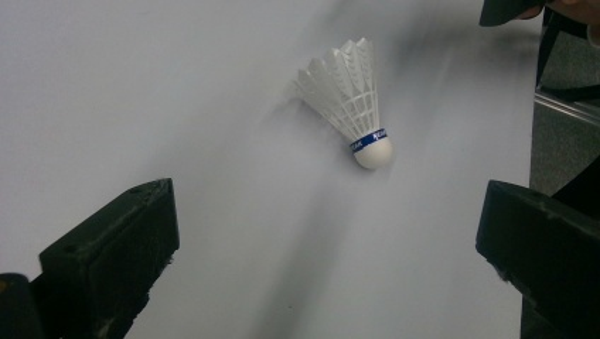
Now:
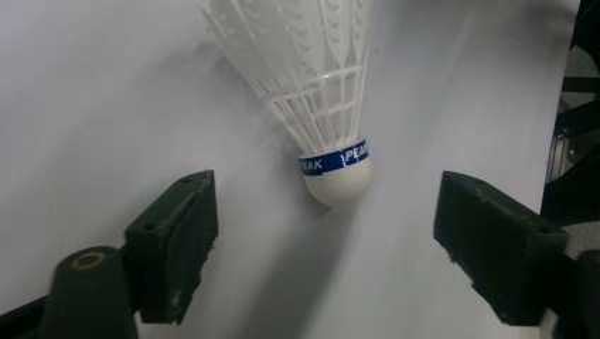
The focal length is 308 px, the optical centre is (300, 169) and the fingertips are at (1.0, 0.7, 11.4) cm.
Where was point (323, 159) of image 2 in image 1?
[361, 140]
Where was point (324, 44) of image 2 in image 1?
[351, 83]
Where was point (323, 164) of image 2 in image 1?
[362, 143]
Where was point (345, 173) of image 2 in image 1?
[375, 145]
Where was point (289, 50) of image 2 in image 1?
[336, 89]
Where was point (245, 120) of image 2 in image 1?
[318, 134]
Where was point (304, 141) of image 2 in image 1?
[351, 134]
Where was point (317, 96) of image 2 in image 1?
[353, 109]
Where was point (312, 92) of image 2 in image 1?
[349, 107]
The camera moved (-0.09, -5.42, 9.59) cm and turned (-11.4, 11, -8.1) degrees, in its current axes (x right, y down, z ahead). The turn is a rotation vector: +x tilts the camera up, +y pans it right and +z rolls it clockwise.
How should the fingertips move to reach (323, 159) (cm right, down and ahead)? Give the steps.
In image 1: (361, 140)
Lens distortion: small
Without the rotation = (361, 140) rotated by (11.4, -11, 8.1) degrees = (310, 82)
Parallax in y = 82 - 159 = -77 px
Pixels from centre = 82 - 169 = -87 px
Depth = (focal length * move down - pixels from centre * move ahead) / parallax = (308 * (-5.42) - (-87) * 9.59) / (-77) = (-1669.36 - (-834.33)) / (-77) = -835.03 / (-77) = 10.8 cm
Right of the camera = (x - centre x) * depth / focal length = (323 - 300) * 10.8 / 308 = 0.8 cm
Down from the camera = (y - centre y) * depth / focal length = (159 - 169) * 10.8 / 308 = -0.4 cm
From the fingertips = (right, down, depth) - fingertips = (0.8, -0.4, 10.8) - (1.0, 0.7, 11.4) = (-0.2, -1.1, -0.6) cm
Would the fingertips close on that exact spot? maybe
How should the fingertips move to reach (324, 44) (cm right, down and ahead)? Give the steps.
In image 1: (351, 83)
Lens distortion: small
Without the rotation = (351, 83) rotated by (11.4, -11, 8.1) degrees = (310, 19)
Parallax in y = 19 - 44 = -25 px
Pixels from centre = 19 - 169 = -150 px
Depth = (focal length * move down - pixels from centre * move ahead) / parallax = (308 * (-5.42) - (-150) * 9.59) / (-25) = (-1669.36 - (-1438.5)) / (-25) = -230.86 / (-25) = 9.2 cm
Right of the camera = (x - centre x) * depth / focal length = (324 - 300) * 9.2 / 308 = 0.7 cm
Down from the camera = (y - centre y) * depth / focal length = (44 - 169) * 9.2 / 308 = -3.7 cm
From the fingertips = (right, down, depth) - fingertips = (0.7, -3.7, 9.2) - (1.0, 0.7, 11.4) = (-0.3, -4.4, -2.2) cm
Would the fingertips close on that exact spot? no
